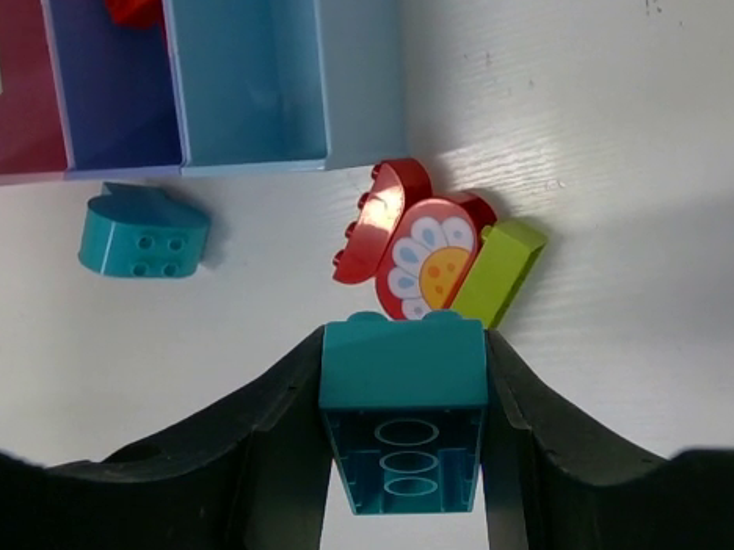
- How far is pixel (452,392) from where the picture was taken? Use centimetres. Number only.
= 11.4
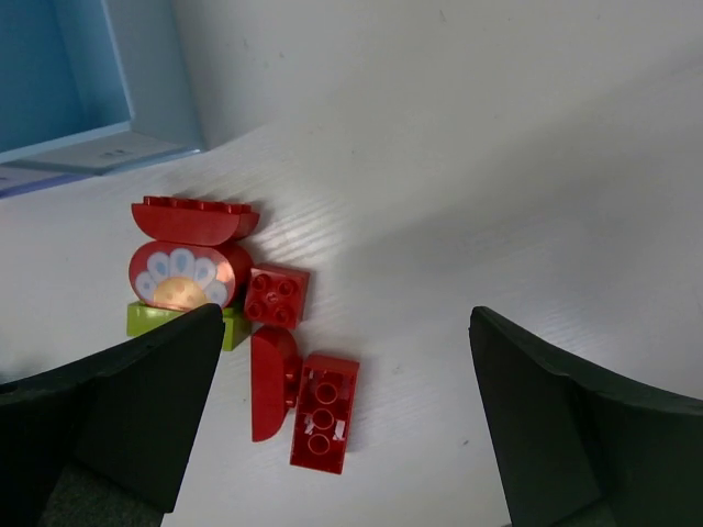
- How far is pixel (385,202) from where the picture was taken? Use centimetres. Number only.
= 25.3
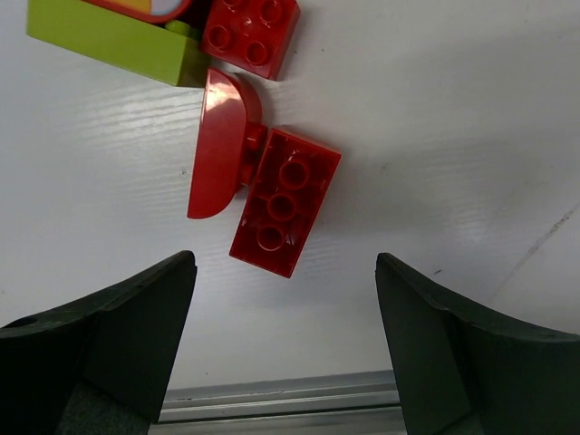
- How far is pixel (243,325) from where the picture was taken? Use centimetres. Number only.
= 20.8
